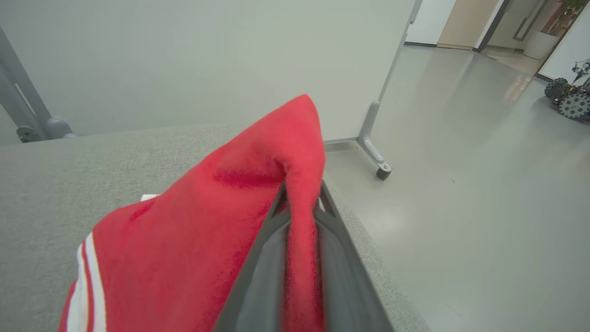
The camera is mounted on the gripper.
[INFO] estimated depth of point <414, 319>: 7.4 inches.
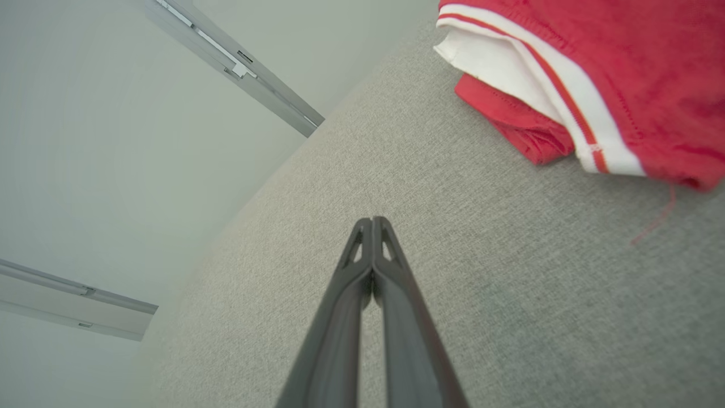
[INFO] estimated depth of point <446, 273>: 6.0 inches.
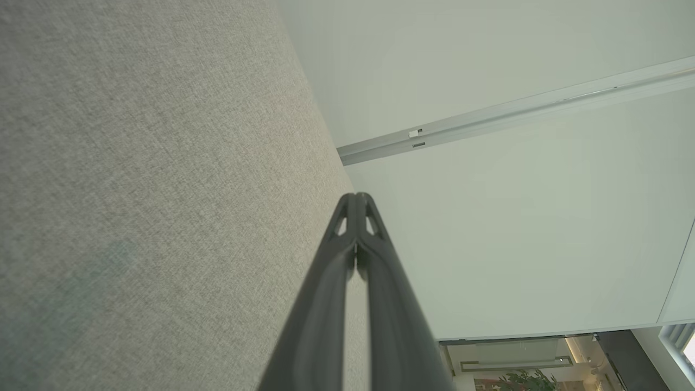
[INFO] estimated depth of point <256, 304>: 7.6 inches.
